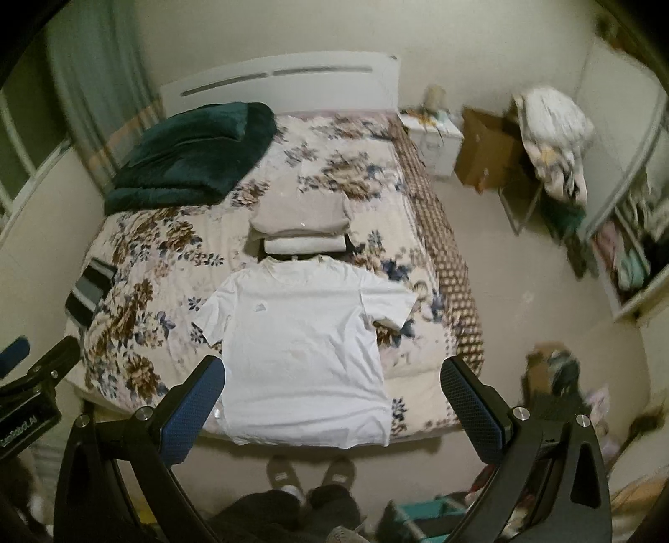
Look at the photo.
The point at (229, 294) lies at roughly 76.4 centimeters from the camera.
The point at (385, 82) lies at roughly 148.8 centimeters from the camera.
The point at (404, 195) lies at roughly 114.5 centimeters from the camera.
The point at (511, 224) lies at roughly 185.9 centimeters from the camera.
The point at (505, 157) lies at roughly 169.7 centimeters from the camera.
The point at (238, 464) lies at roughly 96.3 centimeters from the camera.
